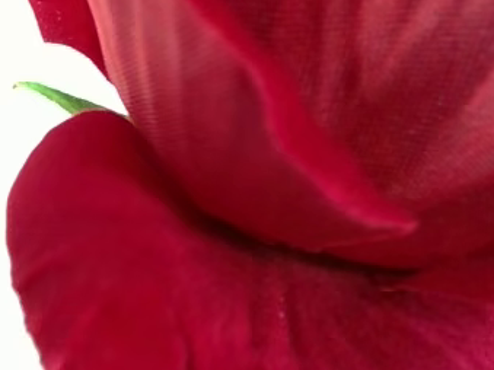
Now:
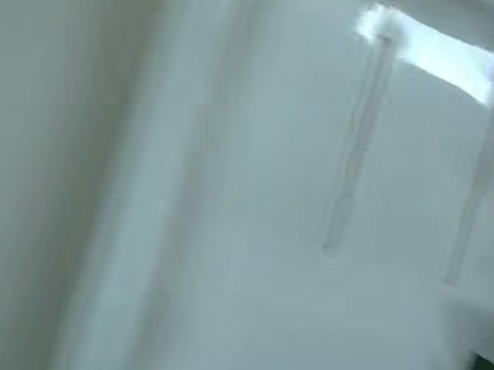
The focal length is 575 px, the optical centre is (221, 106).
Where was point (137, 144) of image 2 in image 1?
out of view
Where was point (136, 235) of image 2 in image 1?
out of view
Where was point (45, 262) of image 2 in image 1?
out of view
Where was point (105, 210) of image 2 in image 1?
out of view
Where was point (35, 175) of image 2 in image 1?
out of view
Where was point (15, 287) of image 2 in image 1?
out of view
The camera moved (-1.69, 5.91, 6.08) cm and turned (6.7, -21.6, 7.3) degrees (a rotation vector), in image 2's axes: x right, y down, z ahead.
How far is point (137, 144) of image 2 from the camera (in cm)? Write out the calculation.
Match in image 1: out of view, so can't triangulate
Estimated depth ~ 18.7 cm
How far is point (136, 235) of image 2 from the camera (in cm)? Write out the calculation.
Match in image 1: out of view, so can't triangulate
Estimated depth ~ 18.8 cm
